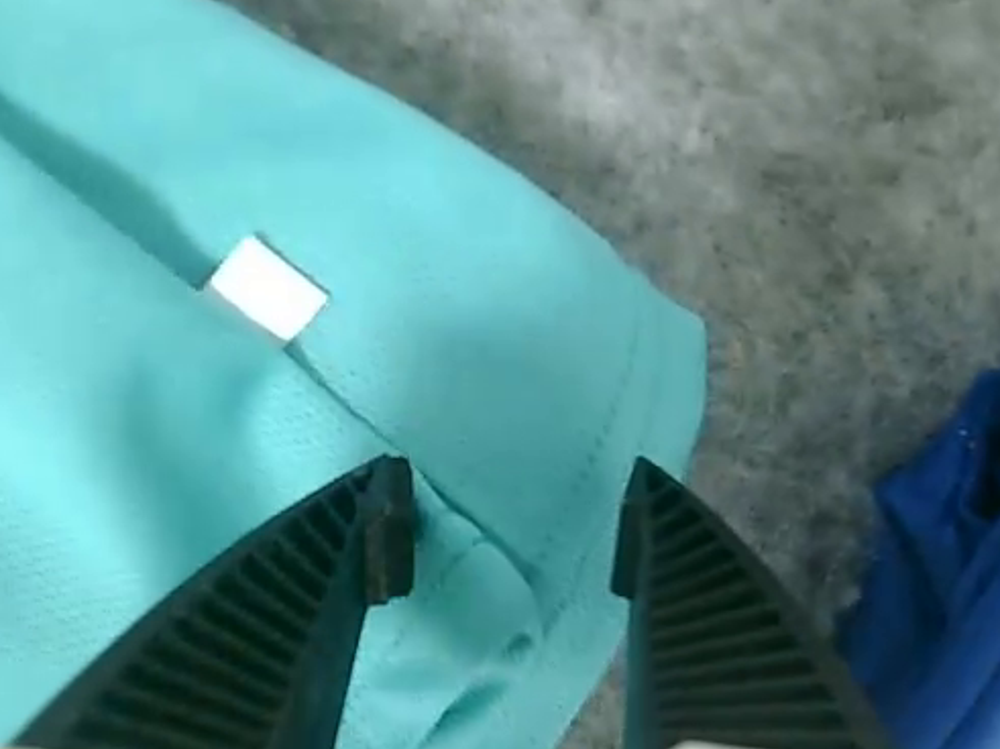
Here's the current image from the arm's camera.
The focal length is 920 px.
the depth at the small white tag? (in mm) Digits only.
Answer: 124
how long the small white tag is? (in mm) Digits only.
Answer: 14
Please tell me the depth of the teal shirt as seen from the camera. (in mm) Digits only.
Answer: 120
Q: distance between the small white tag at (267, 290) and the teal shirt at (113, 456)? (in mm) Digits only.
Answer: 29
